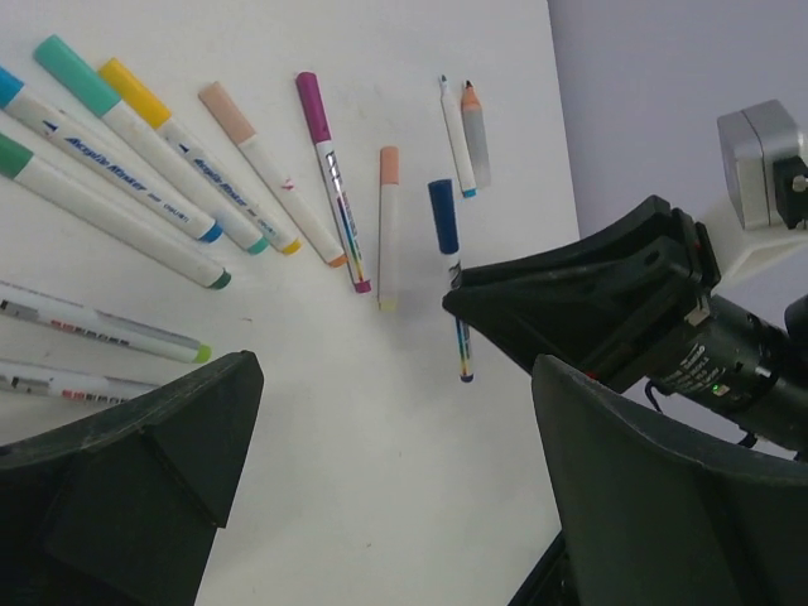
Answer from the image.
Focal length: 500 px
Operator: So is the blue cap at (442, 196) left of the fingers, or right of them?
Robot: right
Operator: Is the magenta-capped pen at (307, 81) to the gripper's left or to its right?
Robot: left
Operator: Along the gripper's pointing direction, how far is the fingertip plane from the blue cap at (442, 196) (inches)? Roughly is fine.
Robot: 5
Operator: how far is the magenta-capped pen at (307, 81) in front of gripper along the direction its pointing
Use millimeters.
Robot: 214
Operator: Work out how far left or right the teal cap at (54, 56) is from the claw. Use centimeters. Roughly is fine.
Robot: left by 14
